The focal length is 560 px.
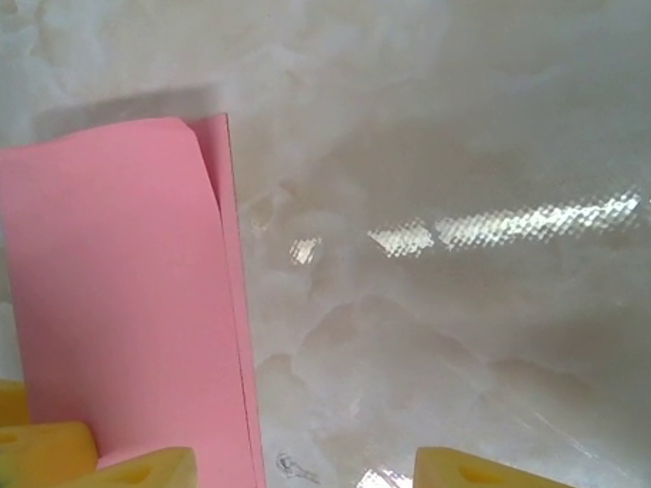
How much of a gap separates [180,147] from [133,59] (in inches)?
1.33

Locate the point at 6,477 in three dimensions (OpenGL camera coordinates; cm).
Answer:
(-8.2, -6.0, -13.8)

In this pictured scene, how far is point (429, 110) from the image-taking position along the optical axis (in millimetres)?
117

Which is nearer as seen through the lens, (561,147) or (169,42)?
(561,147)

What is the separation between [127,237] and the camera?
0.17 meters

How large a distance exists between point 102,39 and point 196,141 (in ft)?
0.17

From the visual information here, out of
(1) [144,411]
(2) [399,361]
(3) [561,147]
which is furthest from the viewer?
(1) [144,411]

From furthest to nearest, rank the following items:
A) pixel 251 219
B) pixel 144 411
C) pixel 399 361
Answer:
pixel 144 411, pixel 251 219, pixel 399 361

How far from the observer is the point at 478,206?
113 mm

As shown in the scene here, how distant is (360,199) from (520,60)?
0.04 metres

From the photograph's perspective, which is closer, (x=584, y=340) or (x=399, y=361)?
(x=584, y=340)

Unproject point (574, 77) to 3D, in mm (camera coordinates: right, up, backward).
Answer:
(44, 29, -101)

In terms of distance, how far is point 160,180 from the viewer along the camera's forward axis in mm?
161

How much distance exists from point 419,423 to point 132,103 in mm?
122

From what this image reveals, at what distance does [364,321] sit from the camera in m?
0.13

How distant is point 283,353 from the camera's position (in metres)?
0.14

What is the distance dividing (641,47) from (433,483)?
0.08 metres

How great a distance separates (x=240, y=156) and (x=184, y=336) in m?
0.06

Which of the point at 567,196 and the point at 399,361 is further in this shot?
the point at 399,361

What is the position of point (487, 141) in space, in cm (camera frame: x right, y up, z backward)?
(3.1, 2.0, -11.1)

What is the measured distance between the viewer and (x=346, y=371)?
134 millimetres

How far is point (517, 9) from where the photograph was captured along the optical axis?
10.6cm

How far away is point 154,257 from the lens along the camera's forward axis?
16.5cm
